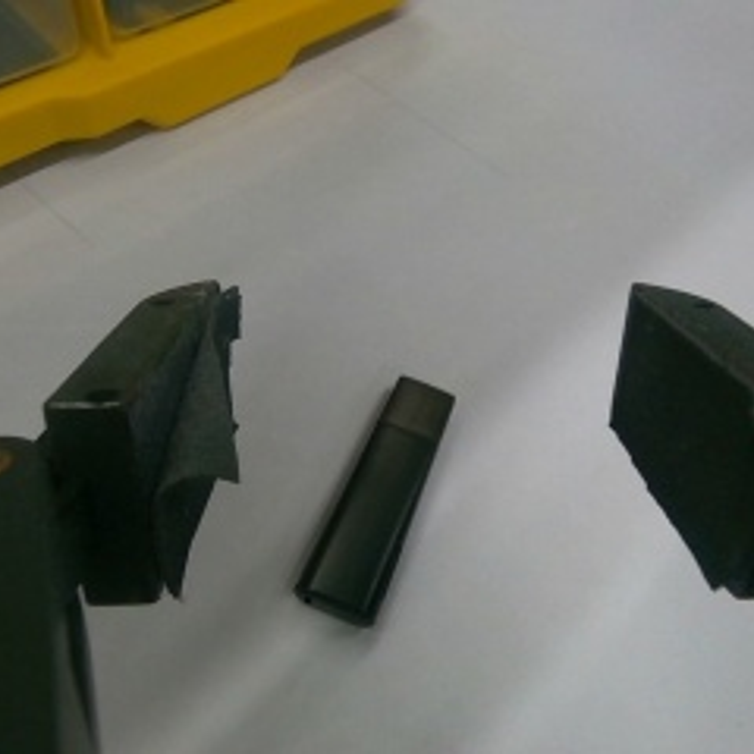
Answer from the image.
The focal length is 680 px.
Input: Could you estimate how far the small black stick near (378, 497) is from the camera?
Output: I'd estimate 15.2 cm.
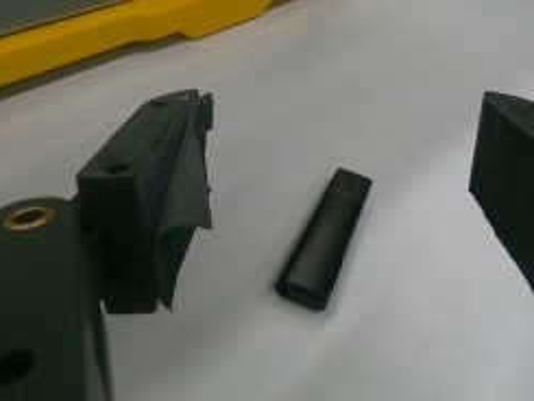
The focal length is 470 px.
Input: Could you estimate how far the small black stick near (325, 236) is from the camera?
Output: I'd estimate 16.7 cm.
